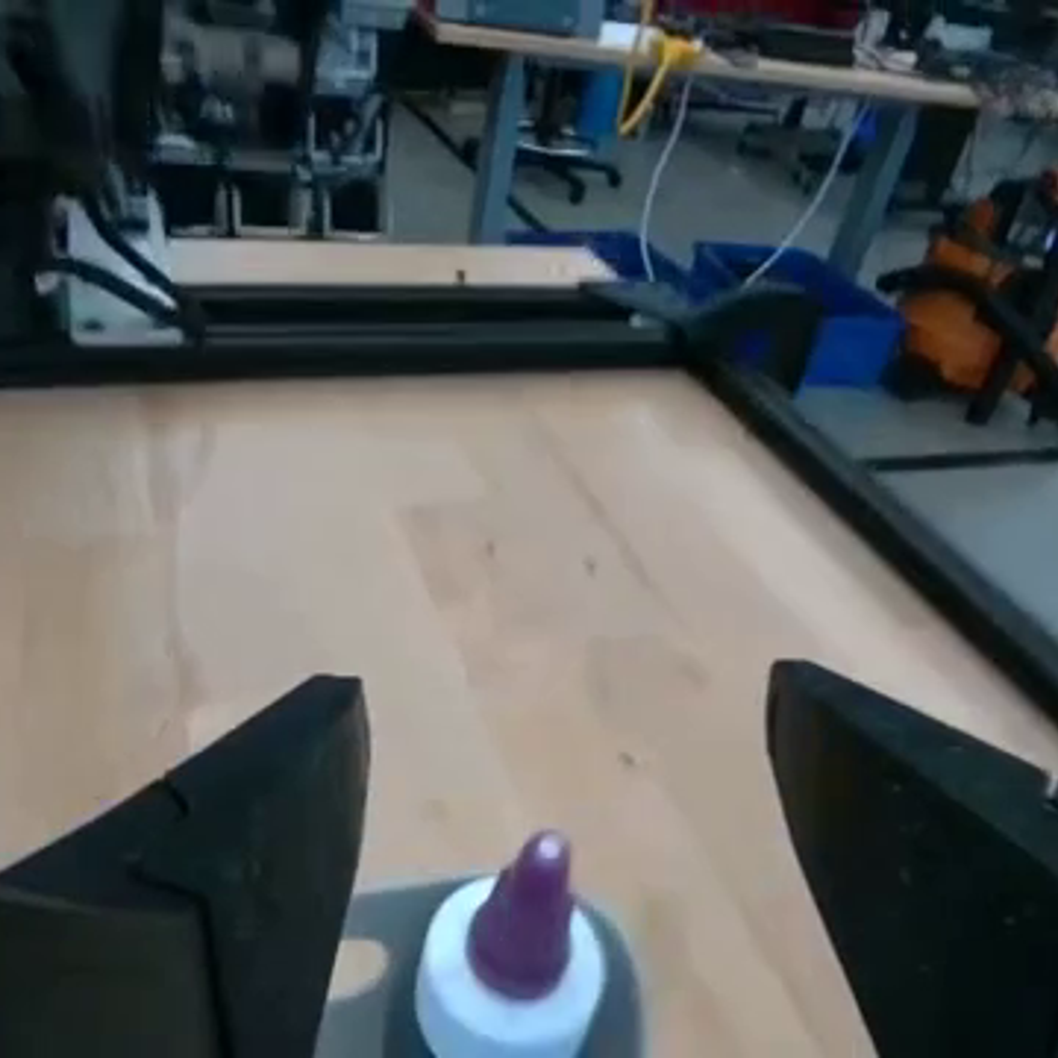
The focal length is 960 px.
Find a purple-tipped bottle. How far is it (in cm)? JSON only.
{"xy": [524, 947], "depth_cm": 13.3}
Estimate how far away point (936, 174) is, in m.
3.65
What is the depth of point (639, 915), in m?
0.26
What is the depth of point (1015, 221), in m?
2.36
